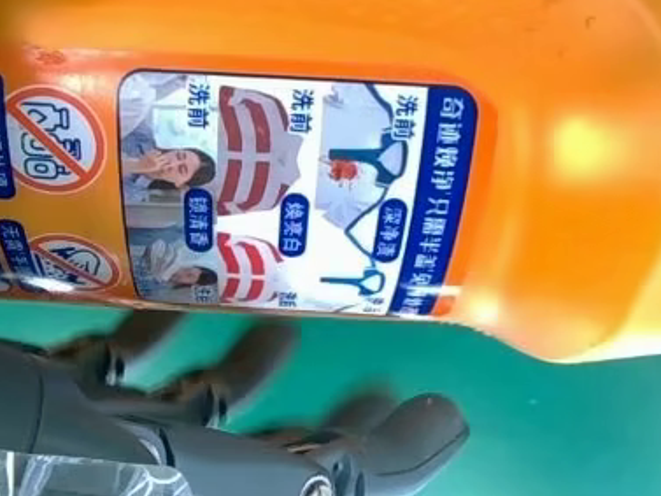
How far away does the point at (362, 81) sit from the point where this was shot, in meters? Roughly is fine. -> ~0.10 m
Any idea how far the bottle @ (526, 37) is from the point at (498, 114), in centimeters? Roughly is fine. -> ~1 cm
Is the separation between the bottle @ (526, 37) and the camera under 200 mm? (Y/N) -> Y
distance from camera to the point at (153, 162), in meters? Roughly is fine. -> ~0.11 m
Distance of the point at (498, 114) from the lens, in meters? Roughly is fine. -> ~0.11 m
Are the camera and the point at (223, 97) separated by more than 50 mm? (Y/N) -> Y
